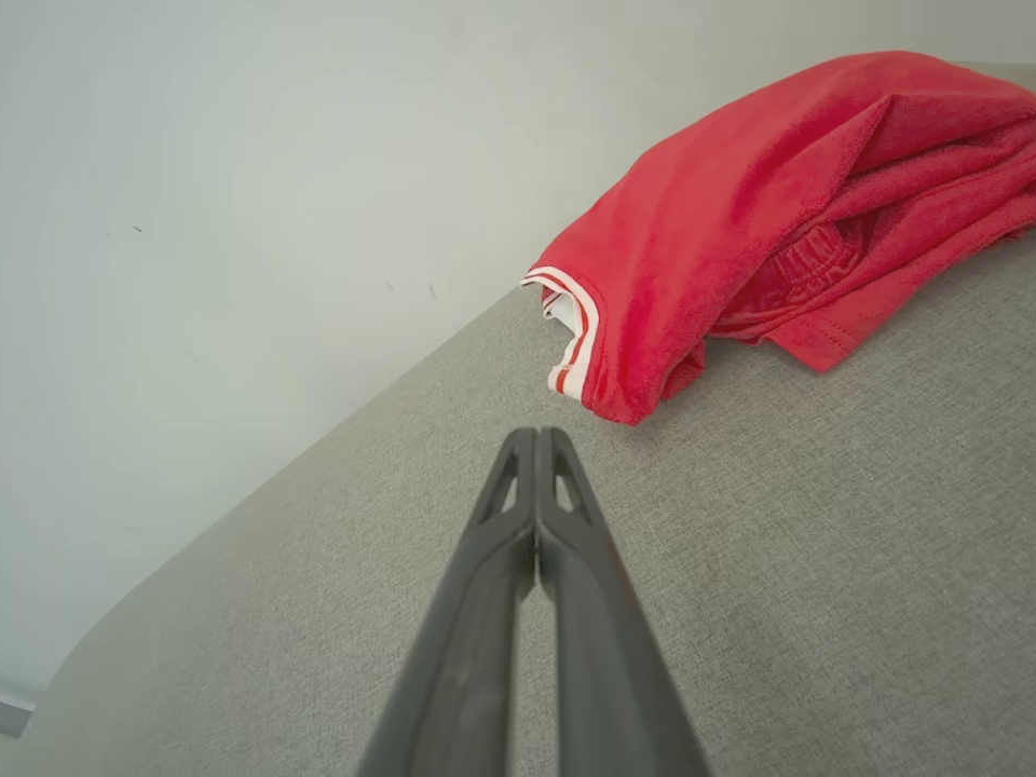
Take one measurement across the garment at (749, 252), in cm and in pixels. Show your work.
Physical size ≈ 21.1 cm
Edges: (550, 375), (1020, 86)
Size in pixels = √((1020 − 550)² + (375 − 86)²) = 552 px
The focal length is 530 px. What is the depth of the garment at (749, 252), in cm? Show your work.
Distance from the camera = focal length × physical size ÷ size in pixels = 530 × 21.1 ÷ 552 = 20.3 cm
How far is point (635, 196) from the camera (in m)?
0.27
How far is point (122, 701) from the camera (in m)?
0.38
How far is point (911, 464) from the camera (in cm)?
17.1
